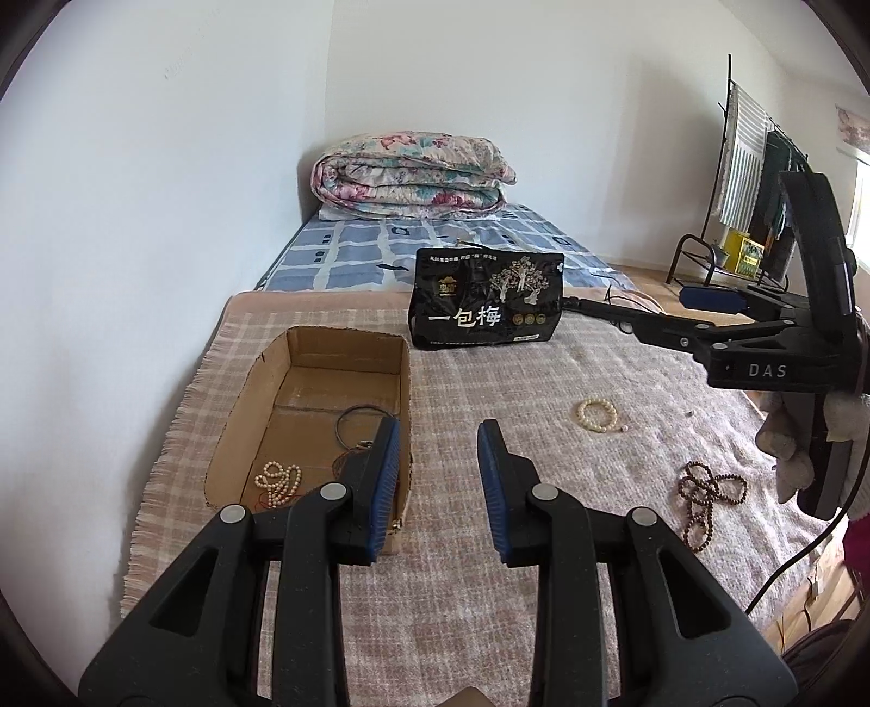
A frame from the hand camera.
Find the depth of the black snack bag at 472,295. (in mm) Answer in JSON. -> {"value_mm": 475}
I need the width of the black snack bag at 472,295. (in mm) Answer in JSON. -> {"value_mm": 144}
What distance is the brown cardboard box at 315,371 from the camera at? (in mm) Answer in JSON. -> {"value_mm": 424}
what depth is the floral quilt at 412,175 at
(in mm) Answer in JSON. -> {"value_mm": 1077}
